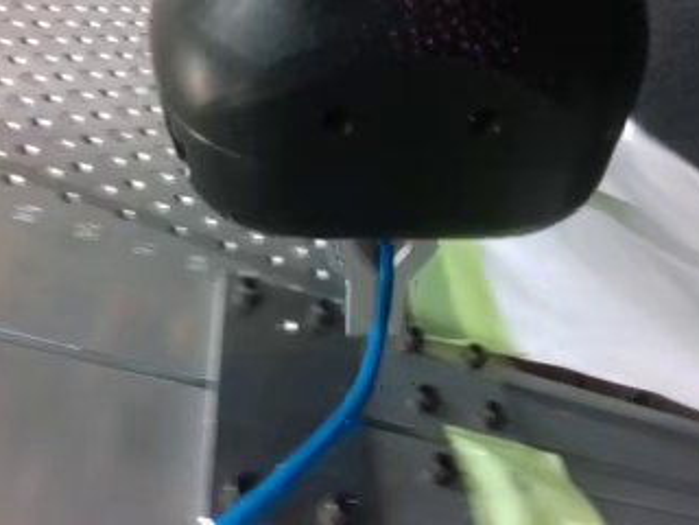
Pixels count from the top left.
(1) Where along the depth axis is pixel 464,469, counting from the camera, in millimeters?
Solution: 233 millimeters
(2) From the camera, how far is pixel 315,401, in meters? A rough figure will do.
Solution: 0.22 meters
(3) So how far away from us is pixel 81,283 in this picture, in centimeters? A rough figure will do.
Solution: 22 centimeters
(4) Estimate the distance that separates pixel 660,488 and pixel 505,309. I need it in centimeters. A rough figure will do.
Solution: 10 centimeters
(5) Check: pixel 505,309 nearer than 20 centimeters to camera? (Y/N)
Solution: N
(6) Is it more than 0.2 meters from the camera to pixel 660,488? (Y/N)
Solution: Y
